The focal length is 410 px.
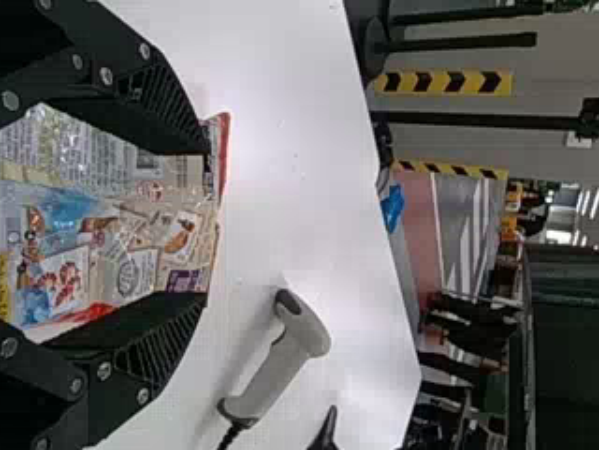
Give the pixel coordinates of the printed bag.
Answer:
[146,222]

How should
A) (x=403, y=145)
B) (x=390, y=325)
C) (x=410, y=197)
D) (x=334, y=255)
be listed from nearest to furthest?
(x=334, y=255)
(x=390, y=325)
(x=403, y=145)
(x=410, y=197)

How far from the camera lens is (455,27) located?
8.656ft

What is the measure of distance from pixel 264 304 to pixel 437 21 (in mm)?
2503

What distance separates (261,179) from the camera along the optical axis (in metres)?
0.466

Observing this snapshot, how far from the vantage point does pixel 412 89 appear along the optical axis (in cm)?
235.4

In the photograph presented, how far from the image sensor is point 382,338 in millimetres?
1087

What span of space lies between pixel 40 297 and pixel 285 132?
0.314 m

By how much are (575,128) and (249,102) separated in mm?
1345

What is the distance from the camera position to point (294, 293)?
20.87 inches

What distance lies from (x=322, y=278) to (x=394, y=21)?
7.876 ft

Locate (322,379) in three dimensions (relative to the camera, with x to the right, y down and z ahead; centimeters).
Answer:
(4.7, 29.9, 78.4)

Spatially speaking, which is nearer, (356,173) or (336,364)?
(356,173)

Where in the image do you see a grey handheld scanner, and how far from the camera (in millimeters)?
[281, 366], 469 millimeters

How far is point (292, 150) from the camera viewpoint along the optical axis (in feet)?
1.677

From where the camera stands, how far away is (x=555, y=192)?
10.376 meters

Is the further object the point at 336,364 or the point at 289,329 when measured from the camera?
the point at 336,364

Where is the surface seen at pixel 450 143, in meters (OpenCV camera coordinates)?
(0.973, -0.526, 2.533)

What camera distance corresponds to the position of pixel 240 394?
1.635ft
